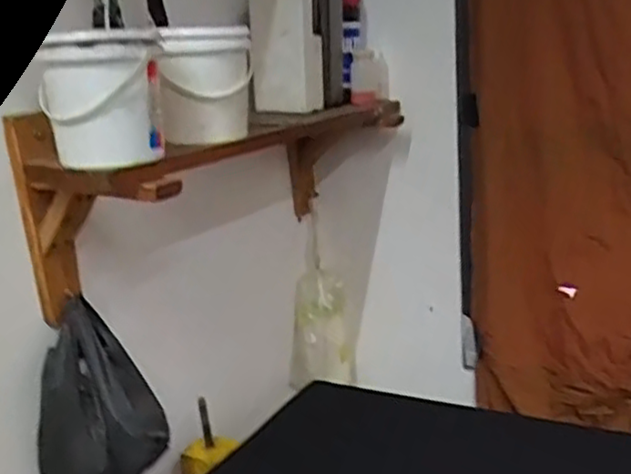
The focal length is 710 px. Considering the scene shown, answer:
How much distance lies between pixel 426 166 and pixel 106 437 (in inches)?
26.28

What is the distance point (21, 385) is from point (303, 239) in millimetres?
540

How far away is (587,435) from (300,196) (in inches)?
24.38

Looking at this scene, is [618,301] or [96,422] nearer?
[96,422]

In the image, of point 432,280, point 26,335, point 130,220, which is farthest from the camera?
point 432,280

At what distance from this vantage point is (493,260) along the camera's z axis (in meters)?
1.153

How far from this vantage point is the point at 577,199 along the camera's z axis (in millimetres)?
1042

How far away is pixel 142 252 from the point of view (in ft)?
3.622

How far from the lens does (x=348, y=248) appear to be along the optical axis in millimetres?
1295

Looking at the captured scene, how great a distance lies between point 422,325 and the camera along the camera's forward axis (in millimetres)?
1299

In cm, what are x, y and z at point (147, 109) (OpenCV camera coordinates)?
(-16.8, -12.7, 71.2)

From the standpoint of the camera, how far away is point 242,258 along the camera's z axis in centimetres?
125.1

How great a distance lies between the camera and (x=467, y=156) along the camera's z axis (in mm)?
1106

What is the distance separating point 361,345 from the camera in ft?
4.454

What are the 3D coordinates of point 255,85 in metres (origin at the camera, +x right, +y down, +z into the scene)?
(-0.091, -0.231, 1.077)

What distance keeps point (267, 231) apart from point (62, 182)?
0.545m

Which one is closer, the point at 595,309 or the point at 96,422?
the point at 96,422

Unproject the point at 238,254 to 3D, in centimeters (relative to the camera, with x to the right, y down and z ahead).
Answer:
(-13.6, 3.1, 124.4)

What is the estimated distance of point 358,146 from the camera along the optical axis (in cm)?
117.5

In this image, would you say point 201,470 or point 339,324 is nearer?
point 201,470

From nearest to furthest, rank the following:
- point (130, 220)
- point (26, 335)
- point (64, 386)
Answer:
point (64, 386)
point (26, 335)
point (130, 220)

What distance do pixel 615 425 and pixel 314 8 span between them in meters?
0.828

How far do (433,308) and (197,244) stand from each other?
437 mm
